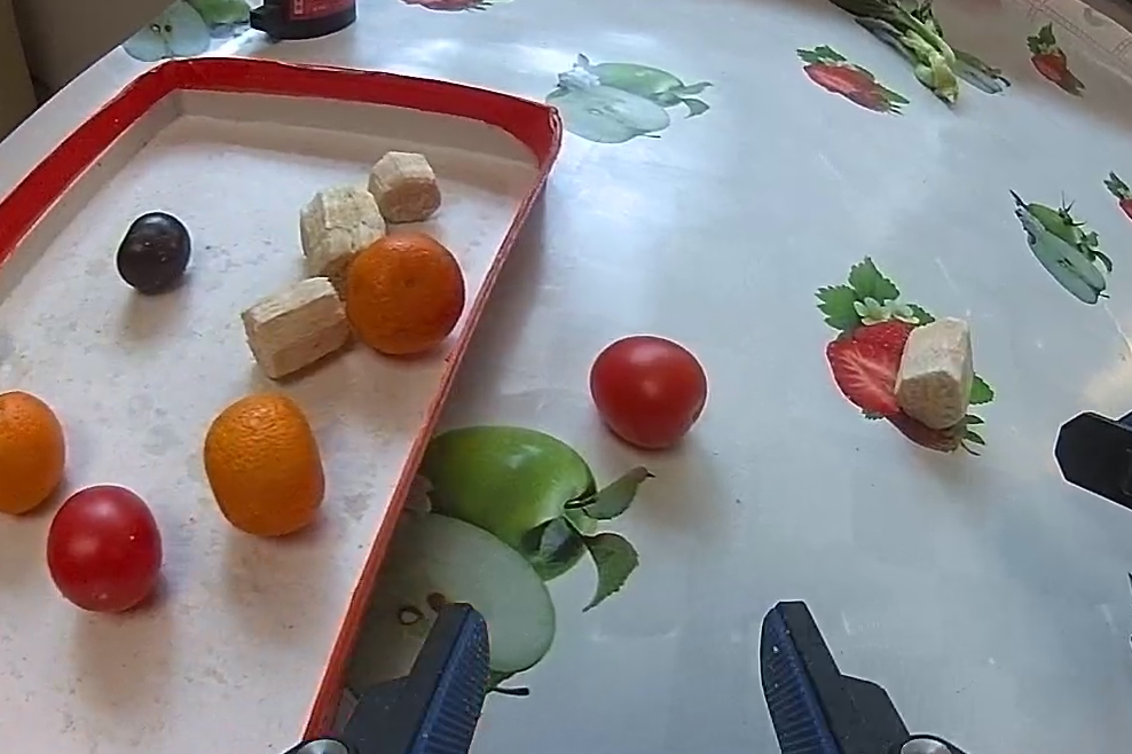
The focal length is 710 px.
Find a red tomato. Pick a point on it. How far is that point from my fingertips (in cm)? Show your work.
Where the fingertips would meet: at (621, 622), depth ~ 13.1 cm
Red tomato: at (647, 386), depth ~ 19.5 cm
Forward = object depth - fingertip depth = 19.5 - 13.1 = 6.4 cm
Right of the fingertips ~ 0.7 cm
Down from the fingertips ~ -4.9 cm
Straight-line distance = sqrt(forward**2 + right**2 + down**2) = sqrt(6.4**2 + 0.7**2 + (-4.9)**2) = 8.1 cm
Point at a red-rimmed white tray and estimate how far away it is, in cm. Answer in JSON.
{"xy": [62, 691], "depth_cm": 13.1}
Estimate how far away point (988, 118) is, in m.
0.43
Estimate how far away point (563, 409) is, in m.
0.22
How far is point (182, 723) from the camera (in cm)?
13.7
